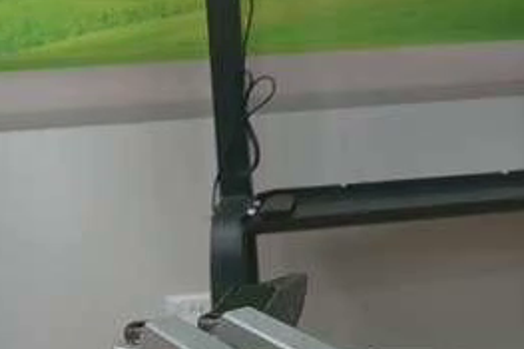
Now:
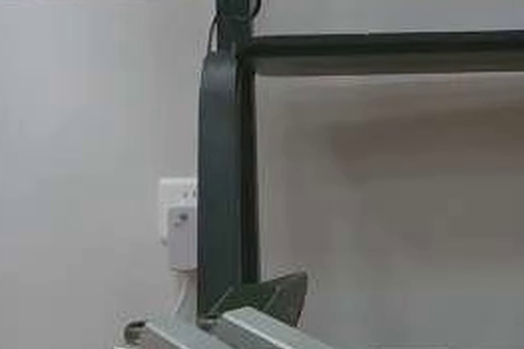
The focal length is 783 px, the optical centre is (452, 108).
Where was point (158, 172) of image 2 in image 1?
[165, 290]
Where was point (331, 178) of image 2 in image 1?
[328, 287]
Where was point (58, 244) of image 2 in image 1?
out of view
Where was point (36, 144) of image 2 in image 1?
[49, 269]
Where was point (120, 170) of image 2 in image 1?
[130, 289]
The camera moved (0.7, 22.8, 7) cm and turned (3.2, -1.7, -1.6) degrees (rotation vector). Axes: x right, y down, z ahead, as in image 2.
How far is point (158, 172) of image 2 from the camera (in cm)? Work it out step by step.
In image 1: (165, 290)
Lens distortion: small
Corrected for the turn = (165, 290) rotated by (-3.2, 1.7, 1.6) degrees = (182, 327)
Disparity in y = 327 - 172 = 155 px
Pixels from centre = 327 - 108 = 219 px
Depth = (focal length * move down - pixels from centre * move ahead) / disparity = (783 * 22.8 - 219 * 7) / 155 = (17852.4 - 1533) / 155 = 16319.4 / 155 = 105.3 cm
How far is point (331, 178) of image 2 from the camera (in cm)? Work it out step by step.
In image 1: (328, 287)
Lens distortion: small
Corrected for the turn = (328, 287) rotated by (-3.2, 1.7, 1.6) degrees = (345, 329)
Disparity in y = 329 - 178 = 151 px
Pixels from centre = 329 - 108 = 221 px
Depth = (focal length * move down - pixels from centre * move ahead) / disparity = (783 * 22.8 - 221 * 7) / 151 = (17852.4 - 1547) / 151 = 16305.4 / 151 = 108.0 cm
